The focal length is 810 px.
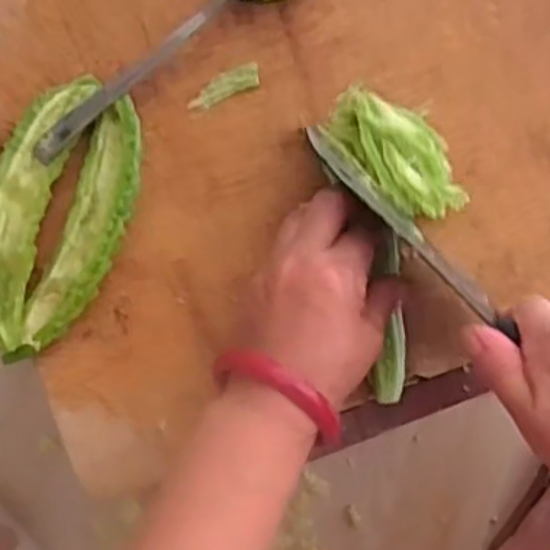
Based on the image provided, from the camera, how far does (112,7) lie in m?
0.480

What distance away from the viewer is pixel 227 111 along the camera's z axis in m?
0.474

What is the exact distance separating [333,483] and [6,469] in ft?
0.914

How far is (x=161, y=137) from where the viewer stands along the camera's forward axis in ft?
1.564

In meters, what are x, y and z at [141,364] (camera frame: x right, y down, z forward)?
(-0.076, 0.053, 0.459)

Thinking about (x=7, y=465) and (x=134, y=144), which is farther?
(x=7, y=465)

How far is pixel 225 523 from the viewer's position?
0.341 metres

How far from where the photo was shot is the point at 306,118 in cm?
47.8

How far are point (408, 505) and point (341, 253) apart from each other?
0.363 metres

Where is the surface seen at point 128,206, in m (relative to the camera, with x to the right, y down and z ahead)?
(-0.078, -0.034, 0.445)

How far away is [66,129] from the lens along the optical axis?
458 mm

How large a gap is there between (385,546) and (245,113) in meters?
0.402

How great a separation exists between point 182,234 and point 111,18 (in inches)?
4.97

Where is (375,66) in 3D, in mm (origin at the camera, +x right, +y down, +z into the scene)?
(58, -117, 486)

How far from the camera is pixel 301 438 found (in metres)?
0.375

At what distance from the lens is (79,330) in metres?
0.457

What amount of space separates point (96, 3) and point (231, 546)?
0.312 m

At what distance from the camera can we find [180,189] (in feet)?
1.549

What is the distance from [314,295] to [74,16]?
0.724 ft
